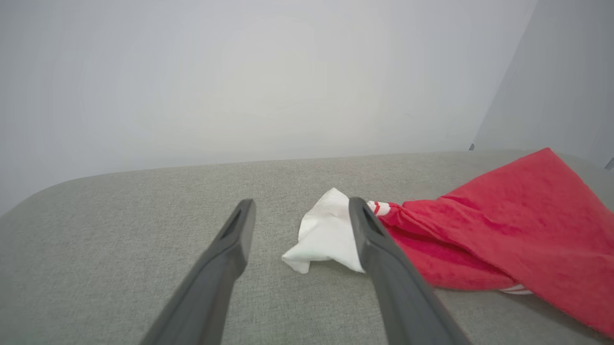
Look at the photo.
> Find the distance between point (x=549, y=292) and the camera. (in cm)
The camera is 18.6 centimeters from point (x=549, y=292).
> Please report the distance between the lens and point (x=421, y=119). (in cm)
It's 62.0 centimeters away.
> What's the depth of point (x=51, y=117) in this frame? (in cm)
I'd say 43.0 centimeters.
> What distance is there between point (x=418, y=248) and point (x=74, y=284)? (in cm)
Close to 32.3 centimeters.
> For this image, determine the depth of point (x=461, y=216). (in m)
It's about 0.252 meters away.
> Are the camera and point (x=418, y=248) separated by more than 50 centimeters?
no
